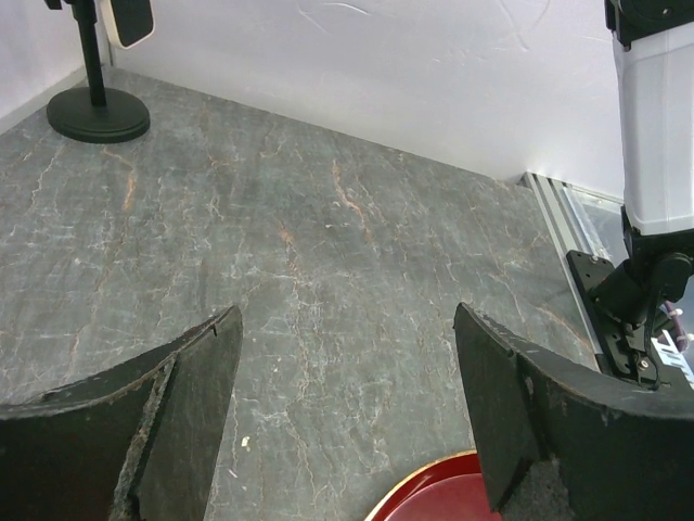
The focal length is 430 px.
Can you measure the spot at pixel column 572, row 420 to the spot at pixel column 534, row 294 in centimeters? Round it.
About 49 cm.
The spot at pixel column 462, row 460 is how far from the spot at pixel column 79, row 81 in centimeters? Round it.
About 68 cm.
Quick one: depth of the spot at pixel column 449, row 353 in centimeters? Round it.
About 42 cm.
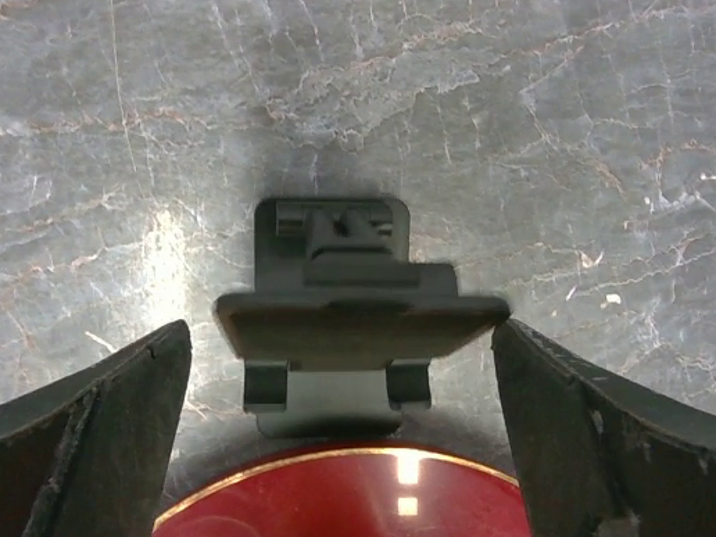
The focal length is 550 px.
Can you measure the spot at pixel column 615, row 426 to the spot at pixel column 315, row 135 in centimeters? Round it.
About 19 cm.
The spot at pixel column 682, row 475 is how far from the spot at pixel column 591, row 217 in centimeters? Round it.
About 22 cm.
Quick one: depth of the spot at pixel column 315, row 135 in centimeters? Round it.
About 25 cm.
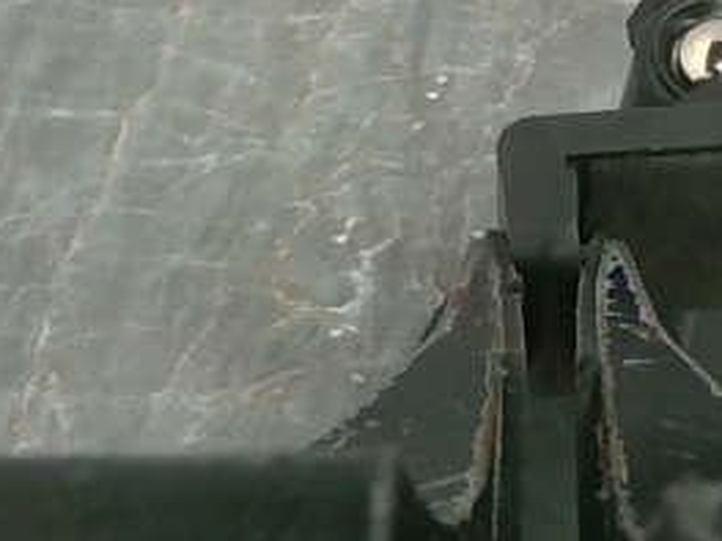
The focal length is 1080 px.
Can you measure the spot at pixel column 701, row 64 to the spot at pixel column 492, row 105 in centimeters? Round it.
About 21 cm.
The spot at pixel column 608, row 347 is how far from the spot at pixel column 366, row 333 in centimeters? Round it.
About 23 cm.
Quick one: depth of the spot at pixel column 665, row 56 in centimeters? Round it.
About 16 cm.
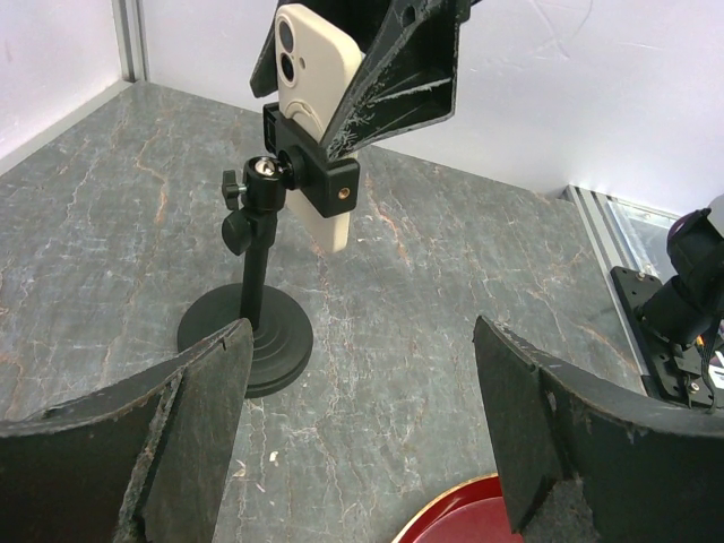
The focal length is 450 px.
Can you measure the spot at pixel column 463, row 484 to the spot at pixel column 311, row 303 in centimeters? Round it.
About 21 cm.
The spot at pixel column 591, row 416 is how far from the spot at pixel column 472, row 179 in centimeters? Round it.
About 65 cm.
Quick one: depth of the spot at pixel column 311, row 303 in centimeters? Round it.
About 43 cm.
